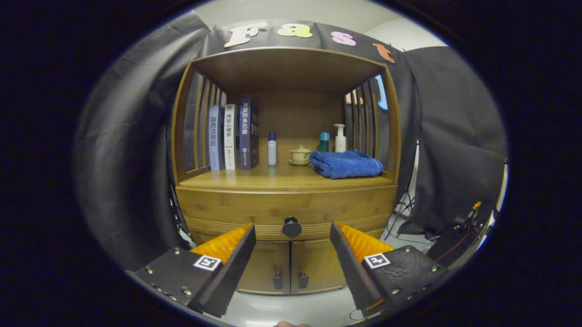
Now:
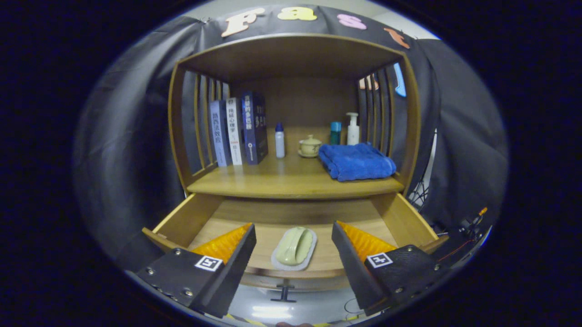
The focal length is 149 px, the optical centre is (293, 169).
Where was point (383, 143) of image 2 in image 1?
[368, 149]
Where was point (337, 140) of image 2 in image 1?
[326, 149]
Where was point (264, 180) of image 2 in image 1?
[259, 179]
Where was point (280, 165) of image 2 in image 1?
[271, 172]
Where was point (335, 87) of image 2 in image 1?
[324, 102]
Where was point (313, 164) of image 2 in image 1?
[304, 170]
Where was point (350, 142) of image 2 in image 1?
[338, 150]
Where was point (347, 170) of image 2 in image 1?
[339, 167]
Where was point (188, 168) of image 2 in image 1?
[183, 164]
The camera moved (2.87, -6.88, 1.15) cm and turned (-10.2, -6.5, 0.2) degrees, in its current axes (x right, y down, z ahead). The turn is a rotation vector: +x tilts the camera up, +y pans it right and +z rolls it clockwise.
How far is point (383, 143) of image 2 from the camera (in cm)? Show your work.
Match in image 1: (368, 149)
Lens distortion: too large to triangulate
Depth ≈ 42.2 cm
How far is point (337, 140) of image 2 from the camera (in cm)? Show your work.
Match in image 1: (326, 149)
Lens distortion: too large to triangulate
Depth ≈ 51.7 cm
